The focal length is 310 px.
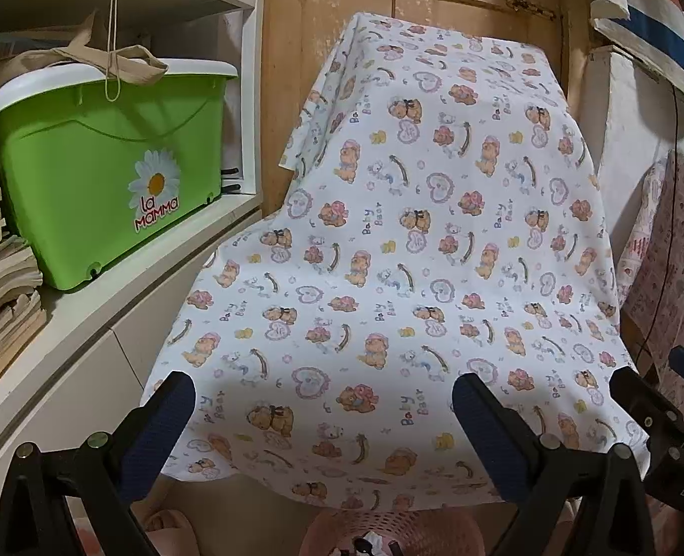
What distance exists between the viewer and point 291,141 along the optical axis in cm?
52.7

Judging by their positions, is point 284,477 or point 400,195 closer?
point 284,477

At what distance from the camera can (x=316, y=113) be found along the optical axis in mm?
491

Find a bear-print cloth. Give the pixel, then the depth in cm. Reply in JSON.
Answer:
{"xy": [415, 261], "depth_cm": 37.7}

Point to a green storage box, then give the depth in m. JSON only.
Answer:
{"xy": [98, 171], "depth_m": 0.269}

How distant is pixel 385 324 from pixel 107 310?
0.328 m

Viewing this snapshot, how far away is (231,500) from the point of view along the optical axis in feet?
1.519

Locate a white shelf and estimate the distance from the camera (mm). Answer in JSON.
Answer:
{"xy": [134, 292], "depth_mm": 331}

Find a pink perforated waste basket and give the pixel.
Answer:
[444,537]

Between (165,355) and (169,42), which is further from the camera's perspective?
(169,42)

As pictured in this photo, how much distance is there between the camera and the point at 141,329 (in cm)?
35.5

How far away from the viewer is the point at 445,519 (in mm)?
335

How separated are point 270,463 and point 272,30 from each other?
2.790ft

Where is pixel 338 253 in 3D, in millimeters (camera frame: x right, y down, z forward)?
(-4, -30, 370)

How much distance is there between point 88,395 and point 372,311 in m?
0.367

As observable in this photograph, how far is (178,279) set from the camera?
423 mm

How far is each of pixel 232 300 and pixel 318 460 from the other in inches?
8.11

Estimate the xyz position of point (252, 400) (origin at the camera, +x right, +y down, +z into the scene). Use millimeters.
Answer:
(-72, 99, 228)

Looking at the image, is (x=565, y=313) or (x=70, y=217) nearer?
(x=70, y=217)

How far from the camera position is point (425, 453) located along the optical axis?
7.98 inches

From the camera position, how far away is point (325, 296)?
14.32 inches
